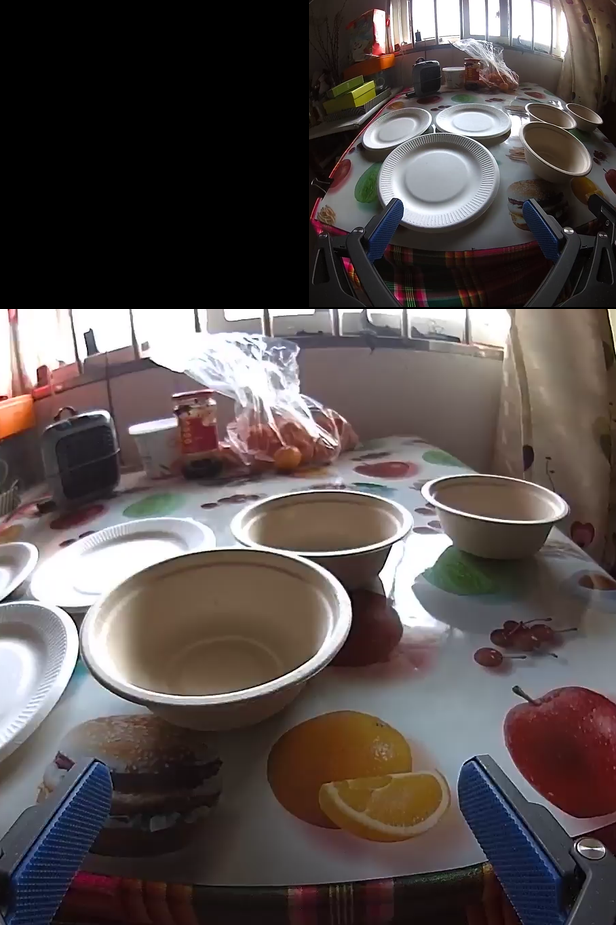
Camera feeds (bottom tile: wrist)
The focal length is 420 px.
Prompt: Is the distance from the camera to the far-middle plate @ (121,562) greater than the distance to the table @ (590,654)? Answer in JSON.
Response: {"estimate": true}

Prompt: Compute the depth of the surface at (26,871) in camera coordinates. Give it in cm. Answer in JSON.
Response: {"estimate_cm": 5.5}

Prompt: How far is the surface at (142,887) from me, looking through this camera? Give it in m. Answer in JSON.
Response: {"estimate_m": 0.130}

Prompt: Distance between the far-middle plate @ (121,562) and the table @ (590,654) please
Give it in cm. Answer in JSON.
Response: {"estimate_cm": 38.8}

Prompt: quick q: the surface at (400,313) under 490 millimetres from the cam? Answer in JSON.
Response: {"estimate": false}

